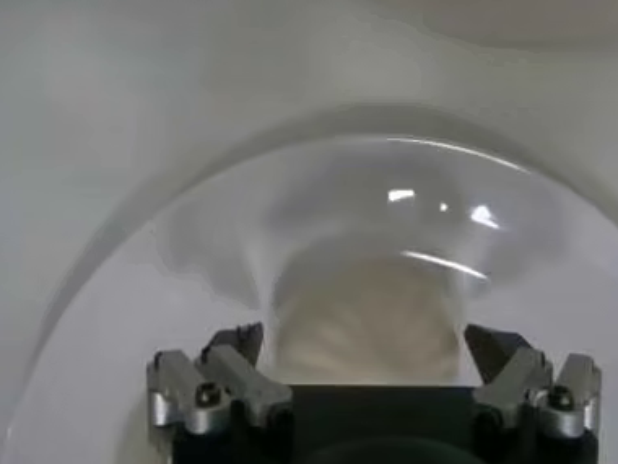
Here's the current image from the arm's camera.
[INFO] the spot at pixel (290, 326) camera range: 25 centimeters
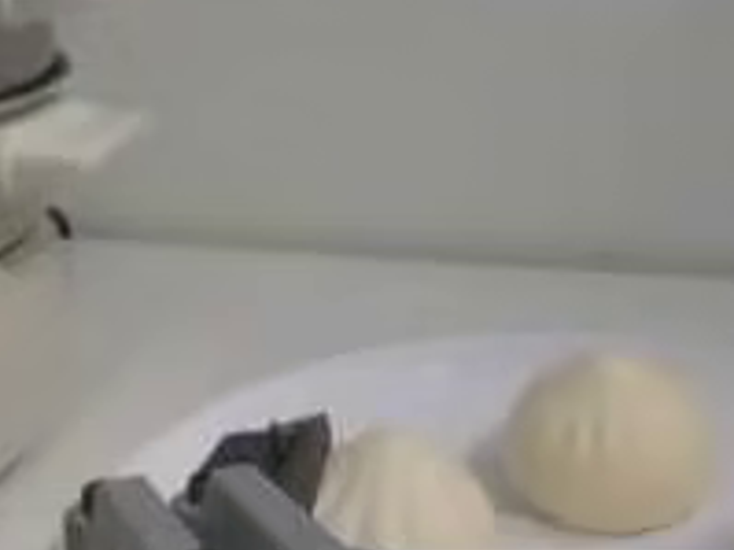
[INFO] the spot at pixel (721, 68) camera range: 65 centimeters
